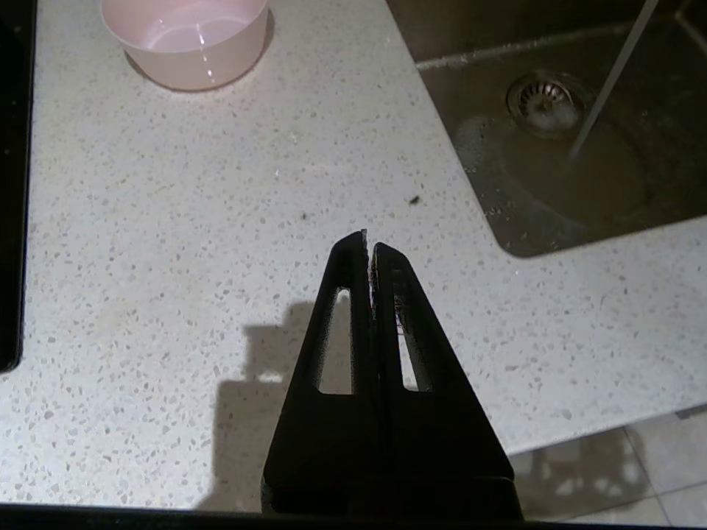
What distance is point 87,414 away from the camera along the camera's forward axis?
0.250m

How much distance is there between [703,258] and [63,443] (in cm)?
37.8

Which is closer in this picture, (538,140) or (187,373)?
(187,373)

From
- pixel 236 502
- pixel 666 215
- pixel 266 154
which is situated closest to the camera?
pixel 236 502

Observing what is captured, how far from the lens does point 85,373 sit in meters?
0.259

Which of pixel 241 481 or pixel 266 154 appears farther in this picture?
pixel 266 154

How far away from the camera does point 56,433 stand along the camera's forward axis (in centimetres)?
24.5

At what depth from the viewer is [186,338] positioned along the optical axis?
26.9 cm

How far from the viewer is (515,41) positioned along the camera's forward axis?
0.675 m

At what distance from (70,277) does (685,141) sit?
68.5 centimetres

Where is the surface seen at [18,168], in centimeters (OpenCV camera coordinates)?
(-23.5, -6.8, 31.6)

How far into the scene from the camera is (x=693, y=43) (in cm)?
68.8

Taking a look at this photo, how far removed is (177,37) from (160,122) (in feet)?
0.289

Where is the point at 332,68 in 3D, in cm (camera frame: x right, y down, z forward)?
(-1.6, -14.9, 36.3)

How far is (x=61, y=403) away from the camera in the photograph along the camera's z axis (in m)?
0.252

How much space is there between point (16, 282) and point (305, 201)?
0.188 metres

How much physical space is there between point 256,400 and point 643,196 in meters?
0.524

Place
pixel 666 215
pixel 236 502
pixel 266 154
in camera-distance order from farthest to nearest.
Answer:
pixel 666 215
pixel 266 154
pixel 236 502

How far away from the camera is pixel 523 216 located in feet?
1.821

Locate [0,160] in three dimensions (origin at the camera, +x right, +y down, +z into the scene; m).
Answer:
(-0.251, -0.074, 0.319)

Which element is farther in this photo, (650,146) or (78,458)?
(650,146)

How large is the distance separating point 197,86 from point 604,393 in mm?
331

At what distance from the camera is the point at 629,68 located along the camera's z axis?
66.7 cm
